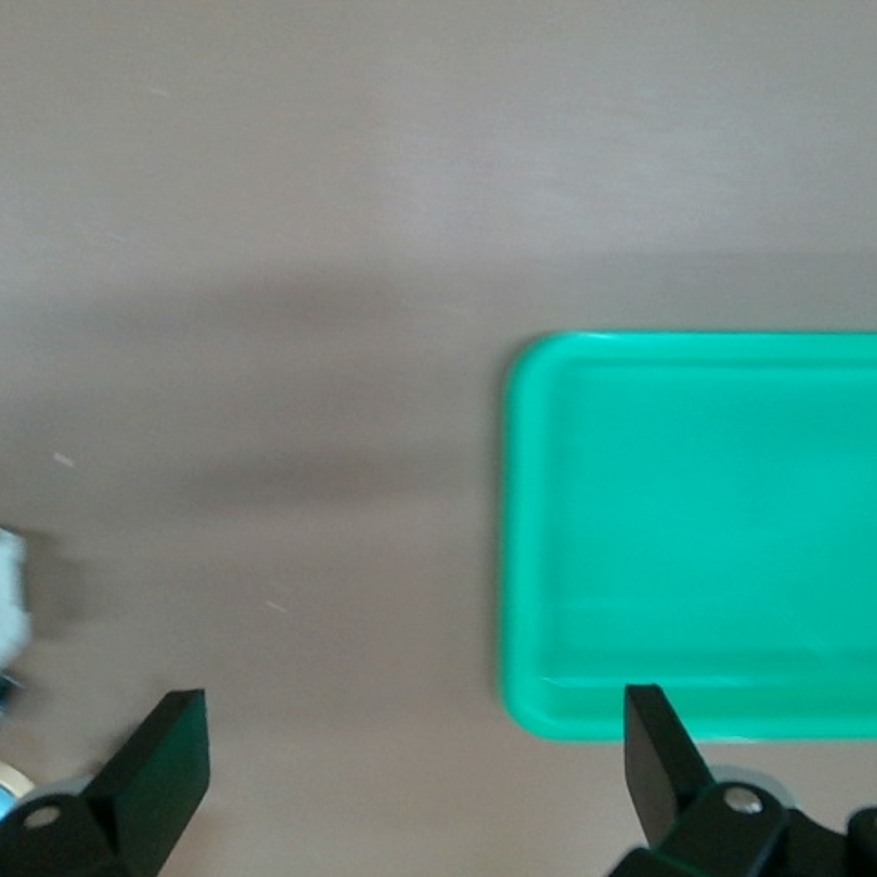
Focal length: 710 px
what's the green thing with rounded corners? It's a shallow plastic tray, partly out of frame.
How far is the tray near (768, 713) in front of your fingers, counting only the gripper's forward direction? I need it in cm. 28.0 centimetres
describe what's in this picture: A top-down view of a greyish-beige surface with an empty green tray on the right, two black gripper fingers at the bottom, and a few partly visible items at the left edge.
Which side of the fingers is the tray near (768, 713) on, and how far over? I need it in cm. right 21.4 centimetres
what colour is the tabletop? The tabletop is a greyish beige.
